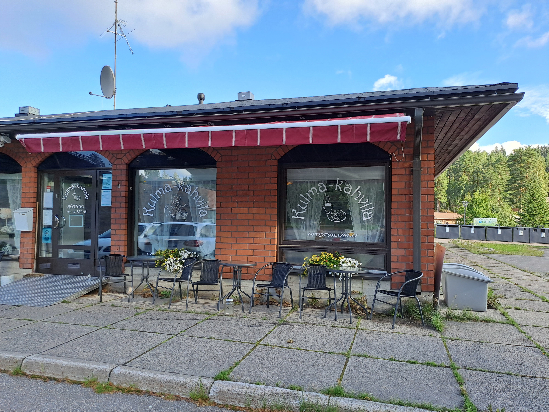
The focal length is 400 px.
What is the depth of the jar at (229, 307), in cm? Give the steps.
Opposite edges: (230, 298), (228, 315)
Actual size ≈ 25.4 cm
Size in the image = √((230 - 228)² + (315 - 298)²) = 17 px
Distance from the camera = focal length × actual size / size in the image = 400 × 25.4 / 17 = 597.6 cm
